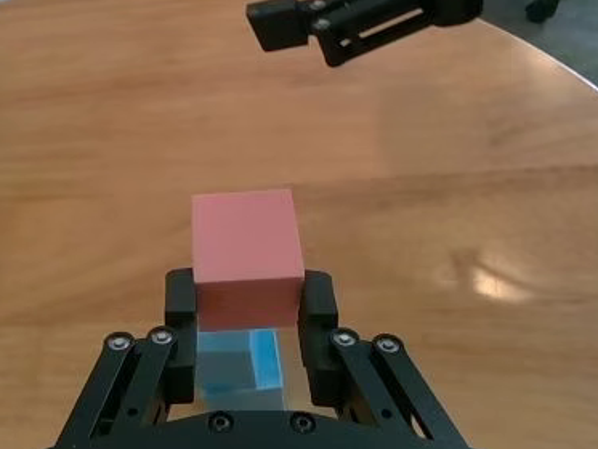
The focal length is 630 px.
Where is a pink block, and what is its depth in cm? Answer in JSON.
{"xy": [246, 247], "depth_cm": 17.7}
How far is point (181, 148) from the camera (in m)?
0.359
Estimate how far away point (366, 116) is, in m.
0.358
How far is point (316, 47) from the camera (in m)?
0.405
